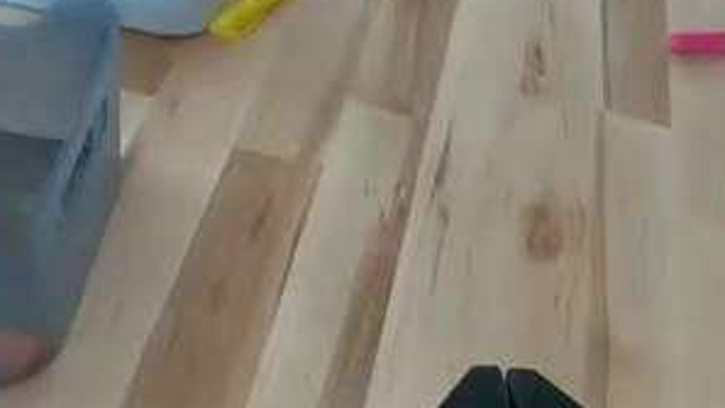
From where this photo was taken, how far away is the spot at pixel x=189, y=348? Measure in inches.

12.4 in.

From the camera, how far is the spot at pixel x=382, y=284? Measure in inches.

13.6 in.

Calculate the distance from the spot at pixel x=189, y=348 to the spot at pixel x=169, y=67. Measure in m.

0.162 m.

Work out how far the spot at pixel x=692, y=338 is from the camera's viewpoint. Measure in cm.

34.4 cm.

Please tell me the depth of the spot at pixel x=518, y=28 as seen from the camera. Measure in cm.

47.4 cm.

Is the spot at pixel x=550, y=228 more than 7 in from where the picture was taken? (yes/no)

Yes.

